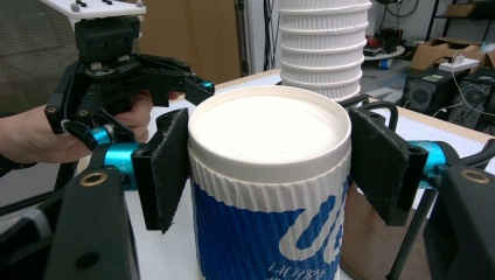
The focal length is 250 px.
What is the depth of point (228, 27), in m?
1.91
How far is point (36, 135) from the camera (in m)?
0.24
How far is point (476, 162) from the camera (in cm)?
14.4
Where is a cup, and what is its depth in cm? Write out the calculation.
Location: (270, 131)
Edges: (192, 183), (347, 181)
Span in pixels = √((347 - 192)² + (183 - 181)²) = 155 px
Actual span ≈ 5.2 cm
Distance from the camera = focal length × actual span / span in pixels = 250 × 5.2 / 155 = 8.4 cm
